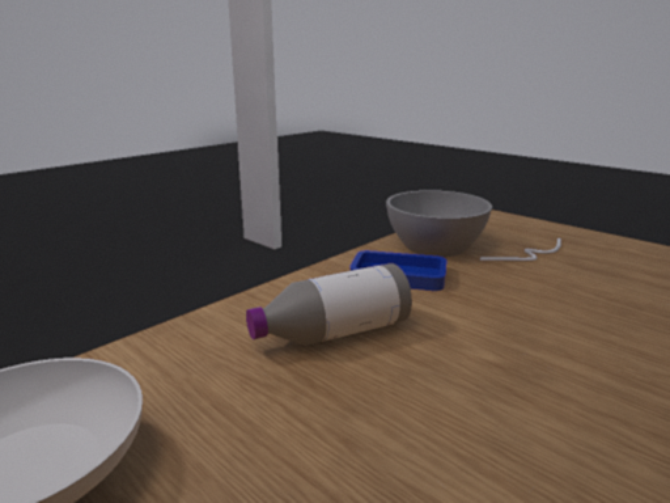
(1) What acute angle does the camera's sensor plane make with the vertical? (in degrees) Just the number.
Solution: 21
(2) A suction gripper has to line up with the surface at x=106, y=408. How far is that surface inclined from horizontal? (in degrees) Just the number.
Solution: 39
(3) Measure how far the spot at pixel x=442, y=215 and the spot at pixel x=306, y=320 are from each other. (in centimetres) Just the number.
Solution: 42
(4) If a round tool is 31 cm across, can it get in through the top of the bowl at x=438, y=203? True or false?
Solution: false
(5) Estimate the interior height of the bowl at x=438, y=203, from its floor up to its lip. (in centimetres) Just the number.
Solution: 7
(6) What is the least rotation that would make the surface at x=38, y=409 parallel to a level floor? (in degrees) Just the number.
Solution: 35
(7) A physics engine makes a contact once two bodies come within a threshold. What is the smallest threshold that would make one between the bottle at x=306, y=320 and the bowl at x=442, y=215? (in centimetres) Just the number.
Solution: 15
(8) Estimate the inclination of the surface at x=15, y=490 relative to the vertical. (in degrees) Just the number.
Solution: 90
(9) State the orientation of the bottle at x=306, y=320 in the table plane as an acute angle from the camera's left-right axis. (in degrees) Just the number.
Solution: 26
